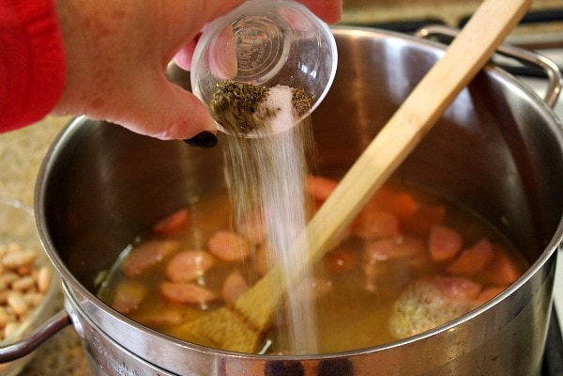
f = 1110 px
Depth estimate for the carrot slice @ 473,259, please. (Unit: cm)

about 63.7cm

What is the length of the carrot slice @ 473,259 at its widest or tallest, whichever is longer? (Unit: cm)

about 2.8cm

